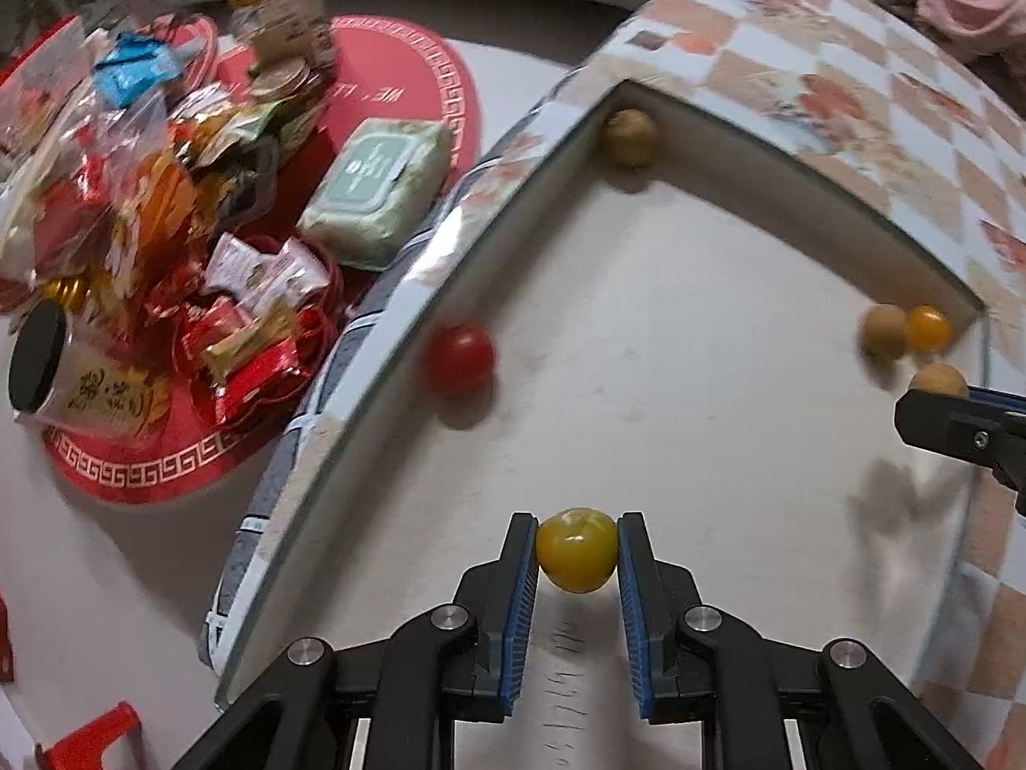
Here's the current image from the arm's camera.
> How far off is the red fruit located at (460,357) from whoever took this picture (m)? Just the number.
0.147
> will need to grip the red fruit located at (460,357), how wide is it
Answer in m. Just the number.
0.023
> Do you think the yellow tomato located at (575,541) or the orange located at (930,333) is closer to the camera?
yellow tomato
